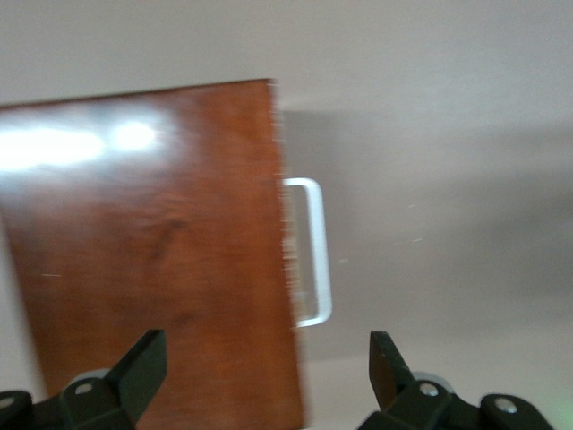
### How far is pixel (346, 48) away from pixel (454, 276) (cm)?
Approximately 38.9 cm.

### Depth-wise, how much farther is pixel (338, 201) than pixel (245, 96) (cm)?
23.9 cm, approximately.

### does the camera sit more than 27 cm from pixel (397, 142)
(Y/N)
Y.

